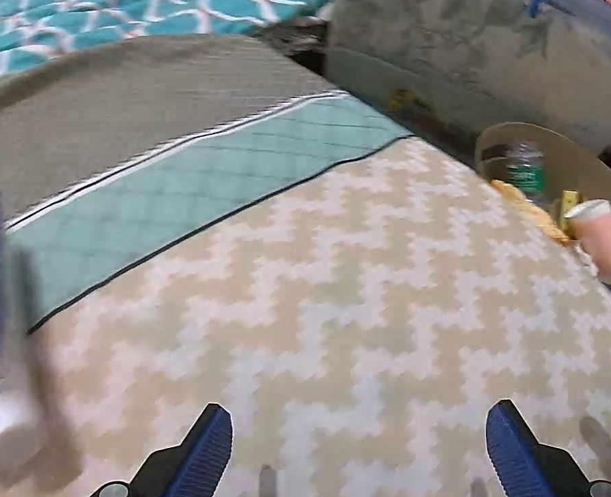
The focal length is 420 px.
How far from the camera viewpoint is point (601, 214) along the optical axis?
0.318m

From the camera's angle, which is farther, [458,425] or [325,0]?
[325,0]

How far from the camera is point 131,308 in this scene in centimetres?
18.9

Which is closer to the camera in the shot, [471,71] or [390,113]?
[471,71]

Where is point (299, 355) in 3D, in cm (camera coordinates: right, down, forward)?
(-0.3, 4.7, 18.4)

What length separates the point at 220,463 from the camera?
0.101 meters

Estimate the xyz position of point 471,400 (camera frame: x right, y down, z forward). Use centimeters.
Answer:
(7.7, 7.0, 17.6)

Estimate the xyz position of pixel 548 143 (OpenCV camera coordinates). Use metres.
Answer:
(0.264, -0.126, 0.402)

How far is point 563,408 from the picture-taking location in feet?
0.578

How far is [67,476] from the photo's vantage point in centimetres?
13.0

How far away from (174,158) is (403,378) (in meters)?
0.205

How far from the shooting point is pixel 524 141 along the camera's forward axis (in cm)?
39.5

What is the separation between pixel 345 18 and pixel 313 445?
21.19 inches

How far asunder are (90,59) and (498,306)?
43.3 cm

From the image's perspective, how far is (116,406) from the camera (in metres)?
0.155

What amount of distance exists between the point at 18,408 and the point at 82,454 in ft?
0.124

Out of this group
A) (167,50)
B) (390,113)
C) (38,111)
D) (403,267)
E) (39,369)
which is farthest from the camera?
(390,113)

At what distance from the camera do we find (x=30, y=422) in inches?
4.45

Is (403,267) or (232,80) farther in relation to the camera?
(232,80)

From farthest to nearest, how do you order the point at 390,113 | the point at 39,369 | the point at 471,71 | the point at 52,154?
the point at 390,113 → the point at 471,71 → the point at 52,154 → the point at 39,369

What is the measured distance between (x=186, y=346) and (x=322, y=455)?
7.6cm

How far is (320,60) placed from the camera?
0.613 metres
